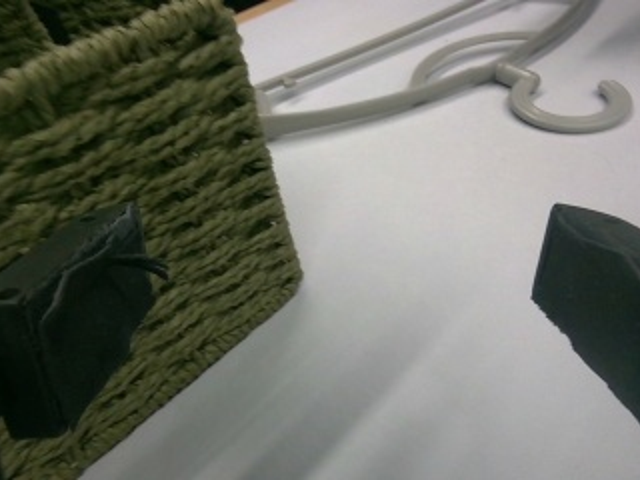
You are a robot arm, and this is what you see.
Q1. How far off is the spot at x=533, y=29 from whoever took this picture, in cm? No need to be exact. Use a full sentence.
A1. The z-distance from the camera to the spot at x=533, y=29 is 36 centimeters.

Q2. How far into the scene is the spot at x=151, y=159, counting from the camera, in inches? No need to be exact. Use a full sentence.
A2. The range from the camera to the spot at x=151, y=159 is 5 inches.

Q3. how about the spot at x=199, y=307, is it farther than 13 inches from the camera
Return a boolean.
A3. False

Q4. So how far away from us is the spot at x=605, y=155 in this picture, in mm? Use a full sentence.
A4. In this image, the depth of the spot at x=605, y=155 is roughly 232 millimeters.

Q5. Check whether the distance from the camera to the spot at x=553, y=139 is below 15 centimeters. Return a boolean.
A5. False

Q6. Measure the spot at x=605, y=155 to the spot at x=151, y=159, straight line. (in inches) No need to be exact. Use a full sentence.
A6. distance from the spot at x=605, y=155 to the spot at x=151, y=159 is roughly 9 inches

